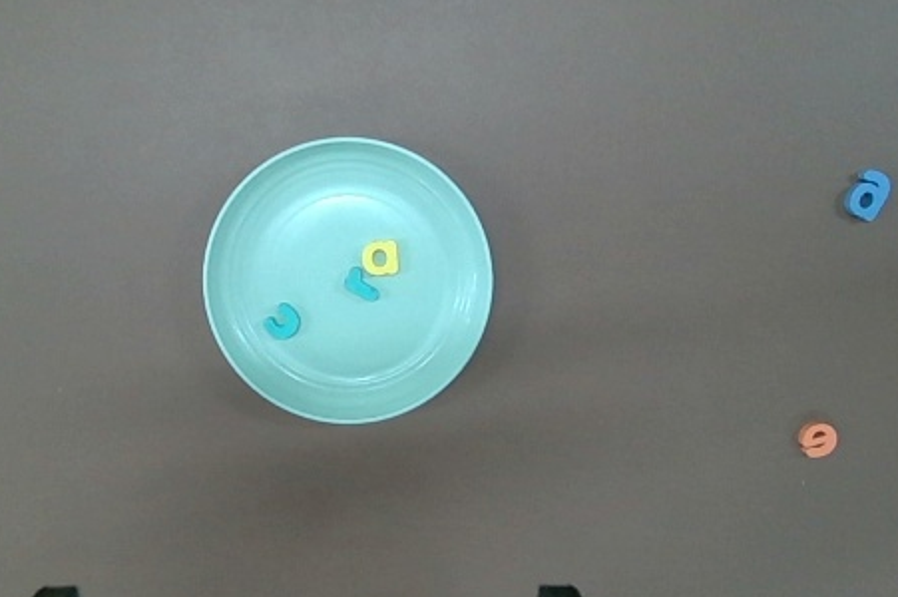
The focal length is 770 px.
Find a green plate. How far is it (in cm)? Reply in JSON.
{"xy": [357, 361], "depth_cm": 55.3}
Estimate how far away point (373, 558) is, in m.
0.58
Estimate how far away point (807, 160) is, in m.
0.54
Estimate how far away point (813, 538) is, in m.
0.58
